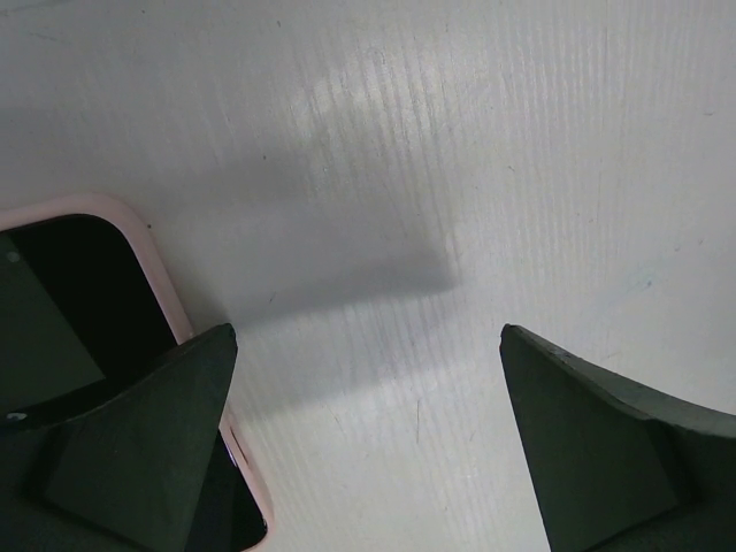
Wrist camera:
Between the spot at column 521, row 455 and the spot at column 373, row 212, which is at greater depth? The spot at column 521, row 455.
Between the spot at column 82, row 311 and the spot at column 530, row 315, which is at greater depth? The spot at column 530, row 315.
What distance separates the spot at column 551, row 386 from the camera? 4.2 in.
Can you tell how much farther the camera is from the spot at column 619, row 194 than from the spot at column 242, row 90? 1.8 in.
